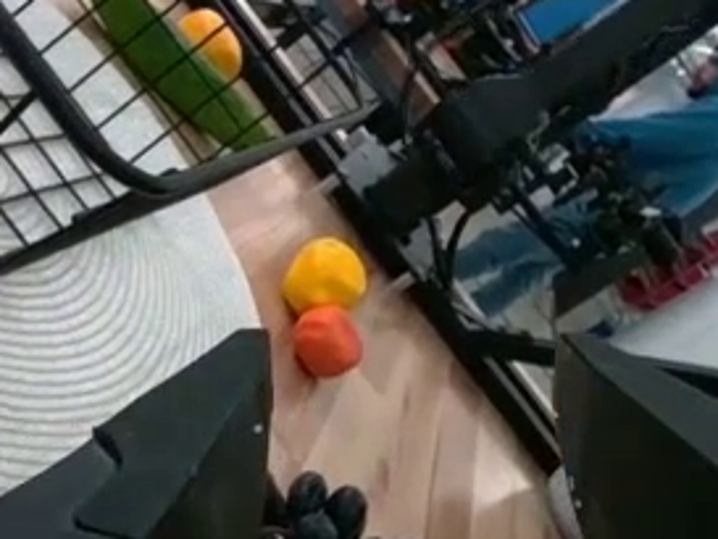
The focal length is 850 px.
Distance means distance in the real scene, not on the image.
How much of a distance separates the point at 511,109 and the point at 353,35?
3.823 ft

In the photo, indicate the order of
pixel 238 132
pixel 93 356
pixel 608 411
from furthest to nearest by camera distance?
pixel 238 132 → pixel 93 356 → pixel 608 411

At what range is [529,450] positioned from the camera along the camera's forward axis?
796mm

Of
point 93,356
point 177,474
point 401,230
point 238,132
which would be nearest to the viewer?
point 177,474

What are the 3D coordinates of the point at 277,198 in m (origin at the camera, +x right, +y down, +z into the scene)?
(-0.061, -0.054, 0.636)

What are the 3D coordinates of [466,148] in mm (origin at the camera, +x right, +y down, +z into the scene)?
(93, -105, 736)

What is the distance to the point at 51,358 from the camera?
0.329 meters

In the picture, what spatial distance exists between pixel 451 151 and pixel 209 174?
54.6 centimetres

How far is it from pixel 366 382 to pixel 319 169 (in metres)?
0.251

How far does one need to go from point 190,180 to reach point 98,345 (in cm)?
17.0

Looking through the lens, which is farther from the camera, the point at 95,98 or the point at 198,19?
the point at 198,19

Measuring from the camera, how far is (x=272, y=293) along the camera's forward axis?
532 mm

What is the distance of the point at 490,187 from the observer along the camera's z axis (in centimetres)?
76.0

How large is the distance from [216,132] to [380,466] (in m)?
0.250

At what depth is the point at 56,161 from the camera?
0.409 m

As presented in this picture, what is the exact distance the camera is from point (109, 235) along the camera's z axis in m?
0.412

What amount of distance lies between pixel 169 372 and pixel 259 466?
30.3 centimetres

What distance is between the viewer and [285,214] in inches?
24.72

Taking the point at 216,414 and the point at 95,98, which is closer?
the point at 216,414

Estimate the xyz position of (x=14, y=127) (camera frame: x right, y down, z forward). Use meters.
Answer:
(-0.164, -0.068, 0.399)

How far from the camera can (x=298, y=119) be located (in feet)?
2.480

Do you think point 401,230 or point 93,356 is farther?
point 401,230

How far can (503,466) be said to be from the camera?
28.05 inches
